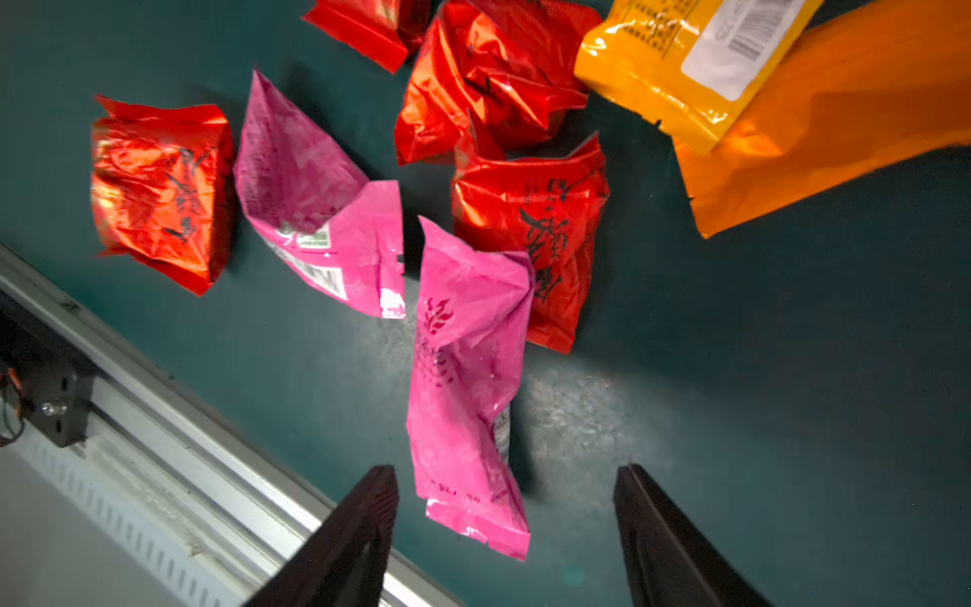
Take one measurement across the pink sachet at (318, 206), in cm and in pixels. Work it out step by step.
Physical size ≈ 5.6 cm
Edge pixels: (279, 256), (353, 162)
Apparent size = √((353 - 279)² + (256 - 162)²) = 120 px
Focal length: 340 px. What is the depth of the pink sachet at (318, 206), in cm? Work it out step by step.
Distance from the camera = focal length · physical size / apparent size = 340 · 5.6 / 120 = 15.9 cm
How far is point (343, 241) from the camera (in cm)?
13.7
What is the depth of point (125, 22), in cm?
21.4
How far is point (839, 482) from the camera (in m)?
0.14
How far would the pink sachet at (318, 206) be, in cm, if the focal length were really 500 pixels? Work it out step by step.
Distance from the camera = focal length · physical size / apparent size = 500 · 5.6 / 120 = 23.3 cm
